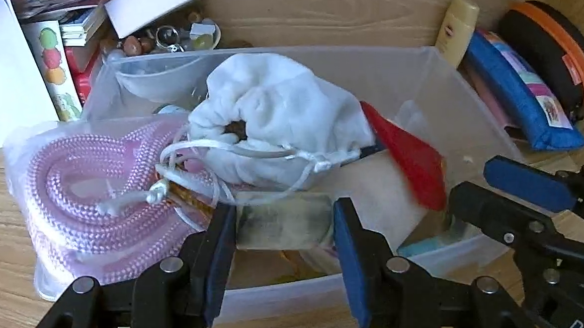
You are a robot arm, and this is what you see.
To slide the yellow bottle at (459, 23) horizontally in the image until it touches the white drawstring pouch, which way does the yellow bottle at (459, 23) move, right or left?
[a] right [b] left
[b]
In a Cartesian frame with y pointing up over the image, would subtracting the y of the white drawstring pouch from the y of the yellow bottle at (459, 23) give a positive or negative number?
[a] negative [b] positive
[b]
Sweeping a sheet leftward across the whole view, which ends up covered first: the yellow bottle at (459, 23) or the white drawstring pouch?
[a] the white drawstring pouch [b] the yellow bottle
[b]
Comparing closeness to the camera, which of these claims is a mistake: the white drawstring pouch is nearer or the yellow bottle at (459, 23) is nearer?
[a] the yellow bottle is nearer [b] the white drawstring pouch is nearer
[a]
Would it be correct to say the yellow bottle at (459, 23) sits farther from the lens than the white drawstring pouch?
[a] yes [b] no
[a]
